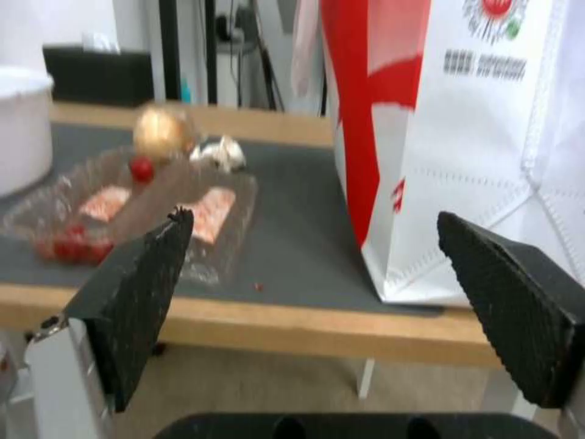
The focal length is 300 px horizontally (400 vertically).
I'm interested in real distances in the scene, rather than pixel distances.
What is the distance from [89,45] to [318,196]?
74.6 cm

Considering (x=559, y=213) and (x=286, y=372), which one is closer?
(x=559, y=213)

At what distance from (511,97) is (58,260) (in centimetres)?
41.9

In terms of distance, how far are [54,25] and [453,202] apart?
1016 mm

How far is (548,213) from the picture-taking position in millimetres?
243

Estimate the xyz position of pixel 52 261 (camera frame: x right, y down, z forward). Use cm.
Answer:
(-23.9, 3.4, 29.3)

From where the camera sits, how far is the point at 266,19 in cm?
271.3

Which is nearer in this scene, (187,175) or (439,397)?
(187,175)

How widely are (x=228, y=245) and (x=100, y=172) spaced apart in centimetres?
22.1

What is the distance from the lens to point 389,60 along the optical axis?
232mm

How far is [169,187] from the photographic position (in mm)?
395

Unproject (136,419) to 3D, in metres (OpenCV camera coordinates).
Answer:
(-0.524, 0.510, 0.986)

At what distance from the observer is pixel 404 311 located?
275 millimetres

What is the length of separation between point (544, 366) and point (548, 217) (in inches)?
9.05

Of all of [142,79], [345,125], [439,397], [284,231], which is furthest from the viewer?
[439,397]

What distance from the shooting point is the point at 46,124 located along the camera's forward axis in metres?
0.404

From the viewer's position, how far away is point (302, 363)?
1232 millimetres

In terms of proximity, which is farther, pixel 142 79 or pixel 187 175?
pixel 142 79

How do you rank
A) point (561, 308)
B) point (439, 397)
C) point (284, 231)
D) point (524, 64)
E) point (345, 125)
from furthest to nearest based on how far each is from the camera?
point (439, 397)
point (284, 231)
point (345, 125)
point (524, 64)
point (561, 308)

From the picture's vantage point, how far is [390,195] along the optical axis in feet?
0.836

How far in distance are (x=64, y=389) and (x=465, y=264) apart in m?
0.120

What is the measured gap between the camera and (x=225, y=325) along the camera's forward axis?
0.834 feet

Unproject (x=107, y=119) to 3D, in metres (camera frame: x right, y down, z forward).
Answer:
(-0.421, -0.166, 0.673)
